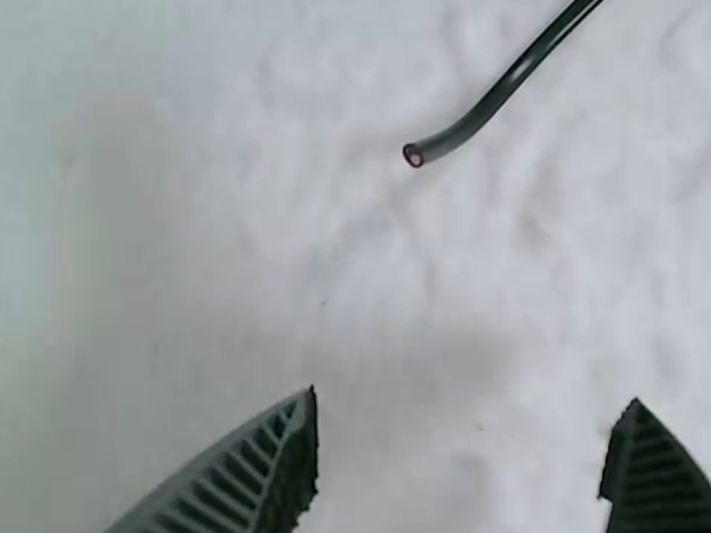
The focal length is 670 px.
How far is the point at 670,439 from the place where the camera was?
0.355ft

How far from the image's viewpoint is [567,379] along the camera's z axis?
14.6cm

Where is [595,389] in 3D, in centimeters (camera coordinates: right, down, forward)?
(5.2, 2.7, 14.5)

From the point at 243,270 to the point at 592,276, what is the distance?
0.265 ft

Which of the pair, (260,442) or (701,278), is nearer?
(260,442)

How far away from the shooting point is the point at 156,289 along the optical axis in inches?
6.49

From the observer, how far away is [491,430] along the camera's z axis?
14.7cm

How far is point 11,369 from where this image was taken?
0.168 metres

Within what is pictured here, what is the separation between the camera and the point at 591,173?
0.153m

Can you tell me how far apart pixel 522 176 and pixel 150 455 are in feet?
0.359

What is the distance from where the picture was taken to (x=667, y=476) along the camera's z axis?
101 mm

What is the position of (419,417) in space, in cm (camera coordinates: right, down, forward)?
(1.4, 3.4, 15.0)

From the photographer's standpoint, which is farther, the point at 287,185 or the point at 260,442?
the point at 287,185

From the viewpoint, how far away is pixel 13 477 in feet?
0.534

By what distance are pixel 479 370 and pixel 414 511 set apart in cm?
3.4

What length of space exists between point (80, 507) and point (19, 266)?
2.47 inches

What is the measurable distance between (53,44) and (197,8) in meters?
0.041

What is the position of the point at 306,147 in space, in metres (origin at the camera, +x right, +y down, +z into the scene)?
(-0.012, -0.029, 0.165)

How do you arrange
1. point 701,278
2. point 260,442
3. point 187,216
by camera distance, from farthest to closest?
point 187,216, point 701,278, point 260,442

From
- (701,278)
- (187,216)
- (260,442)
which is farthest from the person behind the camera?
(187,216)

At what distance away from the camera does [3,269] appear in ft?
0.566

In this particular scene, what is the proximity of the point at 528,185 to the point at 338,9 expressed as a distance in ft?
0.214
